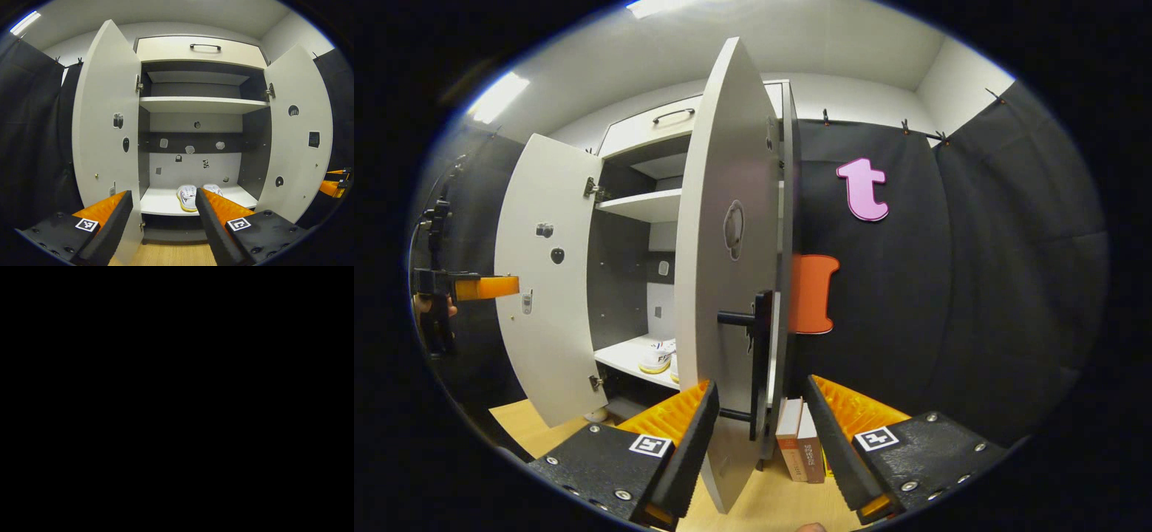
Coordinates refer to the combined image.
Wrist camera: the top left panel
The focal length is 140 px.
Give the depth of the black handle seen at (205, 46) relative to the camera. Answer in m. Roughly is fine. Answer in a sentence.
Relative to the camera, the black handle seen at (205, 46) sits at a depth of 0.40m.
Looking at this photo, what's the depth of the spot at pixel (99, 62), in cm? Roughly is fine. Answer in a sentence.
Looking through the camera, the spot at pixel (99, 62) is about 17cm away.
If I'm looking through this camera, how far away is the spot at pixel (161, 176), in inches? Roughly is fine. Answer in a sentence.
Relative to the camera, the spot at pixel (161, 176) sits at a depth of 27in.
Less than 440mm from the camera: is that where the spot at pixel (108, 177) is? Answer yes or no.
yes
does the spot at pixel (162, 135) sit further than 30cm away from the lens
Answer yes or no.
yes
